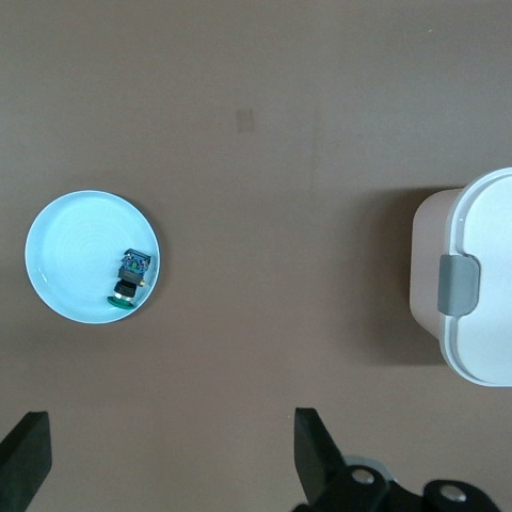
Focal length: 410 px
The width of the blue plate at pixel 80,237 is eighteen centimetres.
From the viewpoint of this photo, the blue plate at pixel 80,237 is fifty-eight centimetres away.
